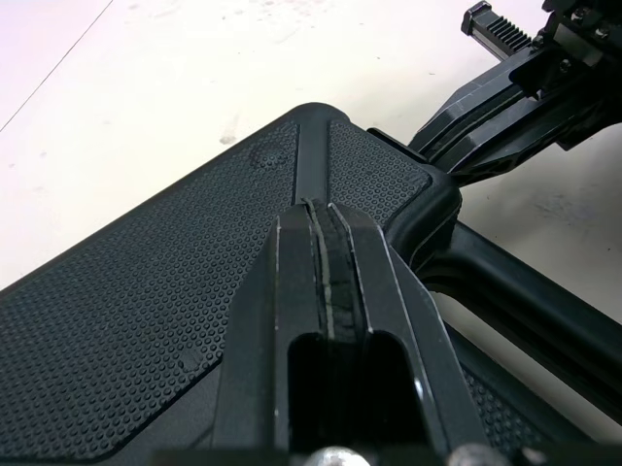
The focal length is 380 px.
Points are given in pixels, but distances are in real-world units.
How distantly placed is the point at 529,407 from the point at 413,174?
6.4 cm

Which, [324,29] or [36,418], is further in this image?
[324,29]

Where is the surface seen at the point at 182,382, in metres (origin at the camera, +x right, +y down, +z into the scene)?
(-0.028, 0.033, 0.083)

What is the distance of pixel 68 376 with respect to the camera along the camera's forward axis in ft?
0.288

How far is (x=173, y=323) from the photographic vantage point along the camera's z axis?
0.301 ft

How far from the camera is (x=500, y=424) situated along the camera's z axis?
8.6 centimetres

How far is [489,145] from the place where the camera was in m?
0.122

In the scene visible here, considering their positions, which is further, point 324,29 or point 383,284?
point 324,29

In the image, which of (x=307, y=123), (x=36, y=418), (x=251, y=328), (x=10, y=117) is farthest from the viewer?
(x=10, y=117)

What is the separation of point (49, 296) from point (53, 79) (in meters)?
0.197

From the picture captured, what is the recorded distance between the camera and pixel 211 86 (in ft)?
0.706

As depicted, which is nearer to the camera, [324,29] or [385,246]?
[385,246]

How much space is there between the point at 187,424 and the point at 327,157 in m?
0.080

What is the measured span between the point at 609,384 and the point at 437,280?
0.146ft

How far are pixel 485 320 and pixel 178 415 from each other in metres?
0.082

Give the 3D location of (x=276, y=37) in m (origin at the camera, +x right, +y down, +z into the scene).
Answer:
(-0.023, -0.125, 0.244)

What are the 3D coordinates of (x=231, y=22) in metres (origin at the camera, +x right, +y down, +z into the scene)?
(-0.055, -0.144, 0.261)

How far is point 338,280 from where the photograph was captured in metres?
0.062

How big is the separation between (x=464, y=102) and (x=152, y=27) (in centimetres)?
23.8

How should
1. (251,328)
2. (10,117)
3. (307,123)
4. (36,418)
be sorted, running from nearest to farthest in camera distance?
(251,328) → (36,418) → (307,123) → (10,117)

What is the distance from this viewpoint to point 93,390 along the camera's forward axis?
0.085 metres

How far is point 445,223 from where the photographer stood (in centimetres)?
9.9

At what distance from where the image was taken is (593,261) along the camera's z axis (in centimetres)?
13.2
